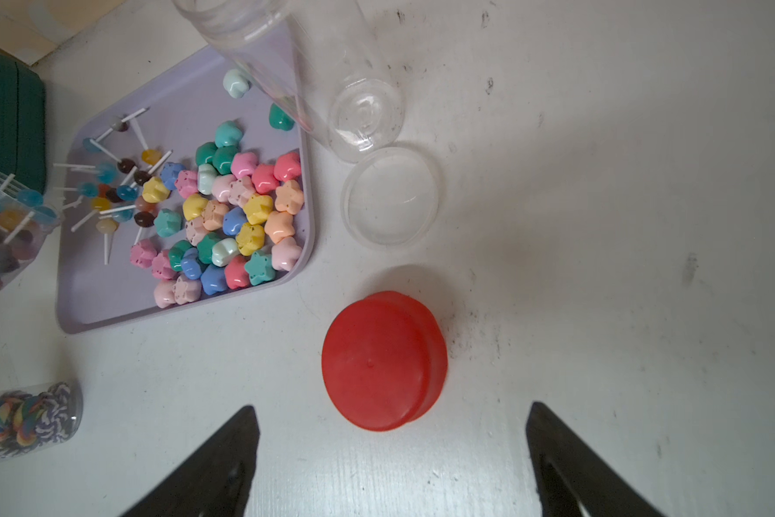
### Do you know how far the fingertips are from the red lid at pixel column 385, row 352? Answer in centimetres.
6.2 cm

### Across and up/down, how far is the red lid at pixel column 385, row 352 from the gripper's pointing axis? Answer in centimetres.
0.1 cm to the left, 2.5 cm down

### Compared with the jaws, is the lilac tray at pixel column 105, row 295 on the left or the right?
left

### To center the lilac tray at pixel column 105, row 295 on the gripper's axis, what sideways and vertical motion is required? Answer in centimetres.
27.8 cm to the left, 7.4 cm down

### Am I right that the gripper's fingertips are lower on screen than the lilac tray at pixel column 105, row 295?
yes

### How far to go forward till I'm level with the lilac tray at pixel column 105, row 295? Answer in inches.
7.0 in

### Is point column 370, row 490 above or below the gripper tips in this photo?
below

